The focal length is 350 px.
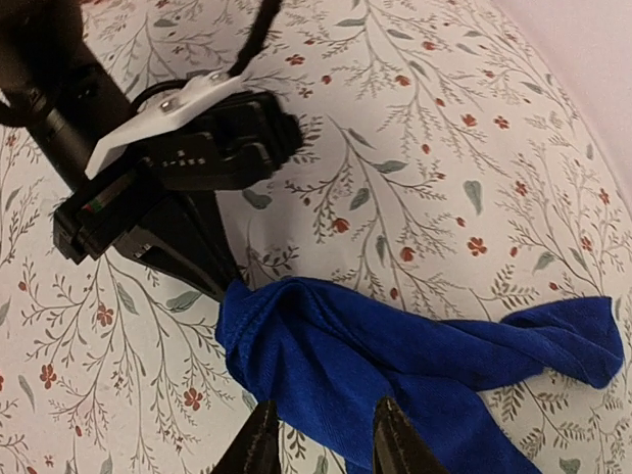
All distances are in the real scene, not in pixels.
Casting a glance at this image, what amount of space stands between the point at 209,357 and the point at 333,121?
0.208 meters

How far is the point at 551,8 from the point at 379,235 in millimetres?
403

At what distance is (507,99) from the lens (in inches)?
12.35

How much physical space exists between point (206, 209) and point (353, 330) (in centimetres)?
10.8

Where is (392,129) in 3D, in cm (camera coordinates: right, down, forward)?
(6.6, -9.3, 28.5)

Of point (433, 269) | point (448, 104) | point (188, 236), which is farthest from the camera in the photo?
point (448, 104)

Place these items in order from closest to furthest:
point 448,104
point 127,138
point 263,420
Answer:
point 263,420 → point 127,138 → point 448,104

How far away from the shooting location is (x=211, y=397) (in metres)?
0.206

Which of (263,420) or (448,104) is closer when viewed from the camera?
(263,420)

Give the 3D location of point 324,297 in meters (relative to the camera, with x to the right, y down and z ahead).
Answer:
(0.005, 0.036, 0.206)

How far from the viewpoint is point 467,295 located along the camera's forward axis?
0.241 metres

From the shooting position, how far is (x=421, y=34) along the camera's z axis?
336 millimetres

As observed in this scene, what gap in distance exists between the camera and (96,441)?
186 millimetres

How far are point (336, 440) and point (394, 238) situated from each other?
0.146 metres

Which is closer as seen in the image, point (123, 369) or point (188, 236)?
point (188, 236)

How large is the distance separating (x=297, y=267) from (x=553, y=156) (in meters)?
0.282

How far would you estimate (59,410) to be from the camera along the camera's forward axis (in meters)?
0.189

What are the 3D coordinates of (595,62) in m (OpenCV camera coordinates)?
(0.336, -0.209, 0.287)

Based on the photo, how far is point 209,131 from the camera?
0.315 ft

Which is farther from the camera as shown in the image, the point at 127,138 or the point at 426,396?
the point at 426,396

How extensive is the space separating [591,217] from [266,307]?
0.324 m

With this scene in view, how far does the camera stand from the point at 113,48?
304 mm

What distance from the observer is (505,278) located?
9.74 inches
